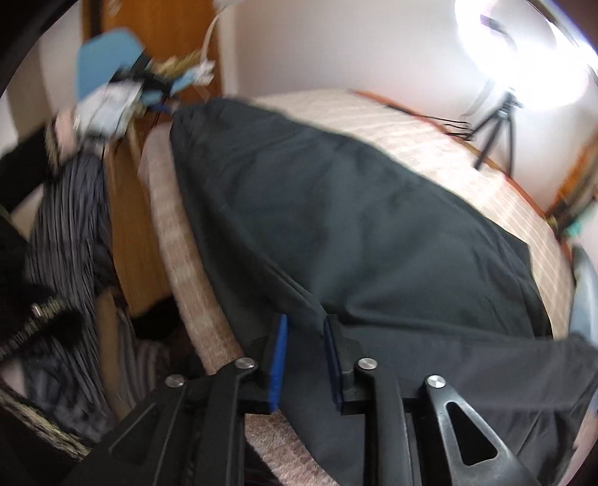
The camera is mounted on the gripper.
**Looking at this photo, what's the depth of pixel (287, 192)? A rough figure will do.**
approx. 21 cm

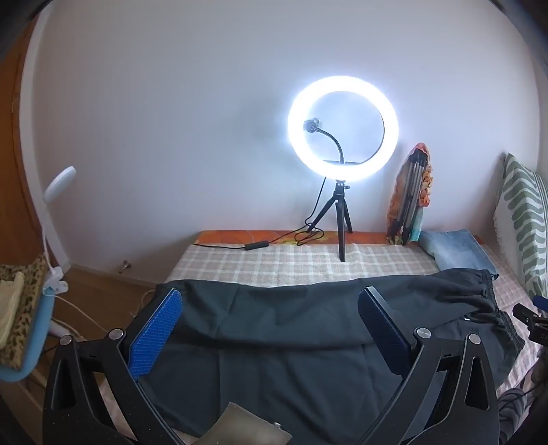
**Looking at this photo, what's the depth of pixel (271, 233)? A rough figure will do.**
approx. 67 cm

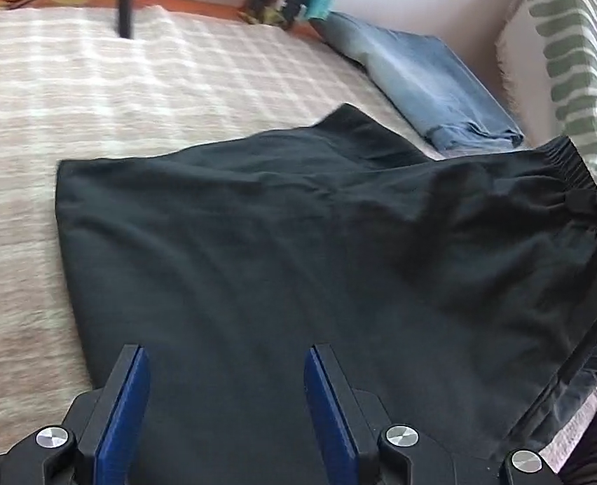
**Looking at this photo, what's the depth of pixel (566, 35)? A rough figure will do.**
approx. 67 cm

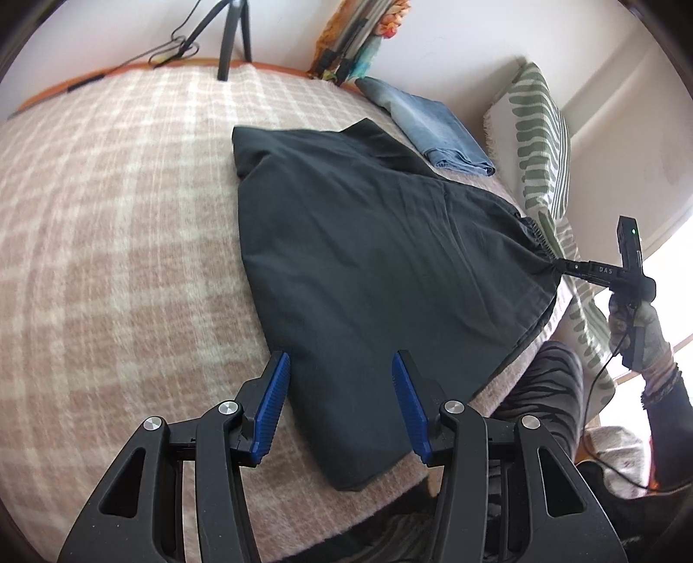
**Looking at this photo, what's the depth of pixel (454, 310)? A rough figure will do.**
approx. 21 cm

